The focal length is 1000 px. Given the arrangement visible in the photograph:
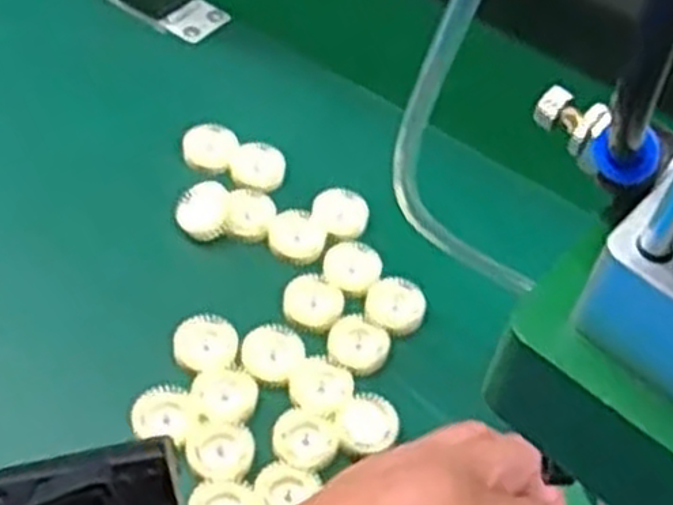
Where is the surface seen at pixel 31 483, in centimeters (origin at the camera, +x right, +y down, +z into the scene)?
(-11.7, 8.9, 39.4)

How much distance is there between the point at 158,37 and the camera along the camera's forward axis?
68.1 cm

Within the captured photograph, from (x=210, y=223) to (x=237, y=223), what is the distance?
0.01 metres

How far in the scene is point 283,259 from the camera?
1.873 feet

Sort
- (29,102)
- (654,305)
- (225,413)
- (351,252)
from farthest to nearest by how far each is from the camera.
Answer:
(29,102), (351,252), (225,413), (654,305)

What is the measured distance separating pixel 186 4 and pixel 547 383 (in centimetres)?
52.9

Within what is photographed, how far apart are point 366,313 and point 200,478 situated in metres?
0.13

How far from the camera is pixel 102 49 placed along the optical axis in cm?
66.9

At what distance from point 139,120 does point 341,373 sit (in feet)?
0.71

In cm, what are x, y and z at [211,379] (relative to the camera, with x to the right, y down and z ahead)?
(-6.2, 6.3, 50.7)

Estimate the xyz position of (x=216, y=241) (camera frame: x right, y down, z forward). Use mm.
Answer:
(-68, -6, 572)

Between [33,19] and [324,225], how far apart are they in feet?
0.89

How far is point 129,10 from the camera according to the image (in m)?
0.69

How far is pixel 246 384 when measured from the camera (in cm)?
50.7

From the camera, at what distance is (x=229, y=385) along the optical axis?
0.51 m

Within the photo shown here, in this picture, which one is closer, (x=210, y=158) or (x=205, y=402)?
(x=205, y=402)

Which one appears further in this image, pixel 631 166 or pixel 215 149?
pixel 215 149

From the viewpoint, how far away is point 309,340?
534mm

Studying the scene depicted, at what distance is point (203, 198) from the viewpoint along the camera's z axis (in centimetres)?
57.3

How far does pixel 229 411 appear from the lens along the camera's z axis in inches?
19.61

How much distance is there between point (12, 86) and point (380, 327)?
0.29 meters

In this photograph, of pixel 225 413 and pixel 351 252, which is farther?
pixel 351 252

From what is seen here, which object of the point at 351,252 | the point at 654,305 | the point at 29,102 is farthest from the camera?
the point at 29,102
